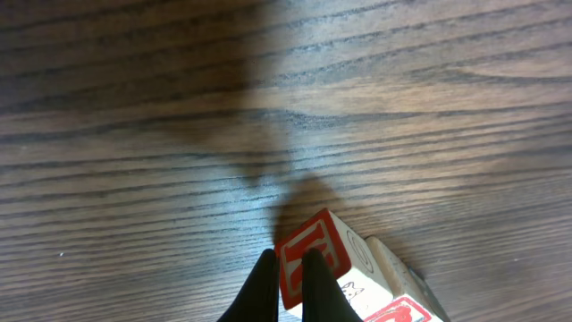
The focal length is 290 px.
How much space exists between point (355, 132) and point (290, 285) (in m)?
0.06

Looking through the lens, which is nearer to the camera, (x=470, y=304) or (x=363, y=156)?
(x=363, y=156)

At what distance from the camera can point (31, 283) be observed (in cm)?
11.4

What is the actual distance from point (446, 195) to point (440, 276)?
0.208 feet

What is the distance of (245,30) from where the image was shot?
0.08 metres

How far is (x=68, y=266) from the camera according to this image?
113 mm

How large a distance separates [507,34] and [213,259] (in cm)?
13.4

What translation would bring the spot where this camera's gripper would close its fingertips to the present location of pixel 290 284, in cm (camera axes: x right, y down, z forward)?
(0.2, 1.0, 0.9)

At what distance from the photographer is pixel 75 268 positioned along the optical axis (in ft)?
0.37

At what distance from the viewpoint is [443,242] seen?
0.475 feet

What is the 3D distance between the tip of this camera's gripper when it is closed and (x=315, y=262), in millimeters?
17

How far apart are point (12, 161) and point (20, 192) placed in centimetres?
1.2

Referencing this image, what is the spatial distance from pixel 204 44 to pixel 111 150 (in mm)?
45

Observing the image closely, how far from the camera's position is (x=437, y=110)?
3.99 inches

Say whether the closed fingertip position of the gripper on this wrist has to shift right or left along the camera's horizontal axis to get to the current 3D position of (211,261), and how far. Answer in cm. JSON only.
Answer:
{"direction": "left", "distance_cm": 3.2}

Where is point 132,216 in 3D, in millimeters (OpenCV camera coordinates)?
(-56, 20, 105)

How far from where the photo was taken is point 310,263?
82 mm

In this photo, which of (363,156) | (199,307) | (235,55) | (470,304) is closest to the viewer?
(235,55)

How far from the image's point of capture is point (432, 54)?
90 millimetres

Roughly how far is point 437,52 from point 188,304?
5.79 inches

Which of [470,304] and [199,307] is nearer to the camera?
[199,307]

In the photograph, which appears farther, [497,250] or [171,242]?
[497,250]

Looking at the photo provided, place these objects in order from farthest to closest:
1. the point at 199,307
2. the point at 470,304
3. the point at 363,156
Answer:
the point at 470,304 → the point at 199,307 → the point at 363,156

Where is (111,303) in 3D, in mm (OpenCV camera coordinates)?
(-79, 63, 129)

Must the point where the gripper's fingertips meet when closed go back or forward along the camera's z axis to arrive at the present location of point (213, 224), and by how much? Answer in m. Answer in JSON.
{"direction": "forward", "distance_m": 0.018}

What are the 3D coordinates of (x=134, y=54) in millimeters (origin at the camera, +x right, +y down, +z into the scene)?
(-41, -29, 76)

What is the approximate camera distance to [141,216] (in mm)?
105
